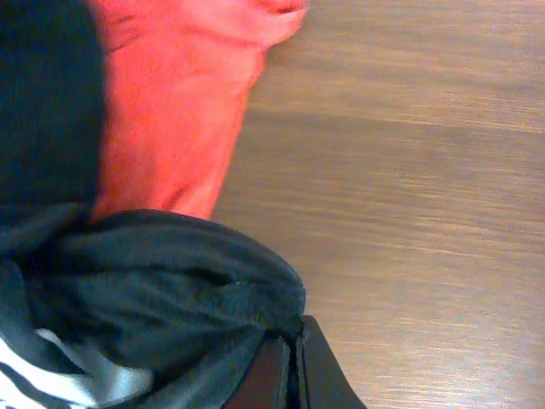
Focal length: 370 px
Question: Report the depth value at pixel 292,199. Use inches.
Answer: 11.7

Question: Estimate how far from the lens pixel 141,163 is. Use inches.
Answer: 11.5

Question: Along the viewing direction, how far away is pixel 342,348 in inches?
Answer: 10.8

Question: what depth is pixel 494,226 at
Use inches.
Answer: 11.0

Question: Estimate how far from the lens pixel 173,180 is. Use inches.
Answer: 11.4

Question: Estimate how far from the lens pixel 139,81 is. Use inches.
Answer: 11.9

